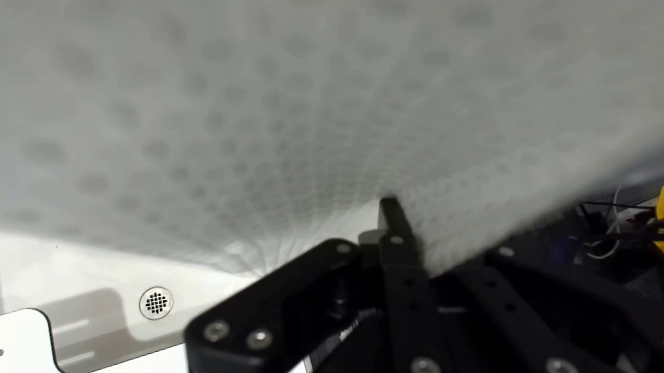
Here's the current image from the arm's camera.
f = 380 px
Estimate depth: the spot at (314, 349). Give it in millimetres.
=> 110 millimetres
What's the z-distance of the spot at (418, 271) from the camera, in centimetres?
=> 10.3 centimetres
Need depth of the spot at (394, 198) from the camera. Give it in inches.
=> 6.5 inches
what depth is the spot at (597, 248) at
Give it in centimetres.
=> 68.7 centimetres
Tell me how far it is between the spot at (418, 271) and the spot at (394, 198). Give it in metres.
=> 0.065 metres
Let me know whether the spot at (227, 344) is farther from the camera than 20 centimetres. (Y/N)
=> N
